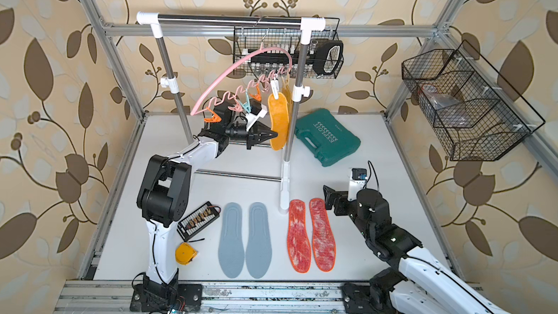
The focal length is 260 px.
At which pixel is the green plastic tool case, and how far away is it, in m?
(320, 131), 1.099 m
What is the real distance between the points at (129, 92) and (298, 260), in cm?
95.7
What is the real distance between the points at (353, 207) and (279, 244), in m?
0.284
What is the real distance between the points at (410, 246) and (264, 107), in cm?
50.3
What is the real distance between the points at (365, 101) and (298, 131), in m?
0.368
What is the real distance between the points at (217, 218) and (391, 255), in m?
0.543
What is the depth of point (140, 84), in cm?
114.5
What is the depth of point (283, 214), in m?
0.916
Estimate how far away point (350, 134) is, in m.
1.098
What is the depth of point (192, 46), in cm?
99.9
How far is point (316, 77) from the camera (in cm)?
90.7
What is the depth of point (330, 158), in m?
1.030
